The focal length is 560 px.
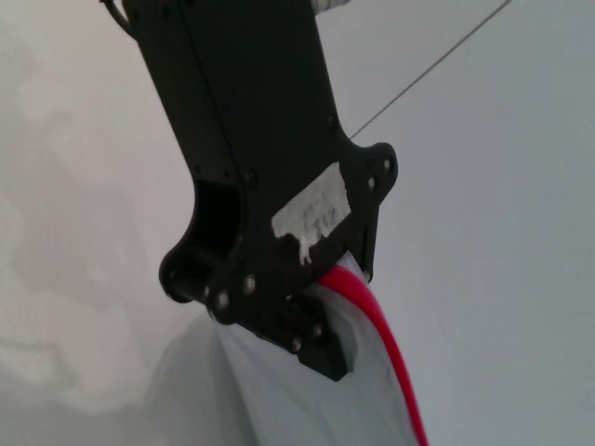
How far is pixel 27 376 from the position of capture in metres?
0.254

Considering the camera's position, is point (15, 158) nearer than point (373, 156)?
No

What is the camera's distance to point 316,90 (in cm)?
14.7

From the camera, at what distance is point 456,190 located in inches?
17.74

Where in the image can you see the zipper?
(397, 355)

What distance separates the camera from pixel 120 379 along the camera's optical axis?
0.277 metres

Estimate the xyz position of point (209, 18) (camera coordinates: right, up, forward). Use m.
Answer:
(-0.020, 0.045, 0.123)

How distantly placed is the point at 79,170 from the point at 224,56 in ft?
0.707

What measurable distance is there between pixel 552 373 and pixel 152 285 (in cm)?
25.8

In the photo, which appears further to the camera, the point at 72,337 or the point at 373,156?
the point at 72,337

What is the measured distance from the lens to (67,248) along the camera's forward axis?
0.292 m

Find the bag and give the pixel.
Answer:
(271, 400)

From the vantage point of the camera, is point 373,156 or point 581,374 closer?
point 373,156

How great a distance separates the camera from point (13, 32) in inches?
12.88

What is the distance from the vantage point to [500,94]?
44.7 centimetres

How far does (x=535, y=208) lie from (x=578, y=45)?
125 mm

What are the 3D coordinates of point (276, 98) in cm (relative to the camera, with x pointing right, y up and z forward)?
(-0.7, 3.1, 13.9)

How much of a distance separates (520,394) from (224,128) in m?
0.325

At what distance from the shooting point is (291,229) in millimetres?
151
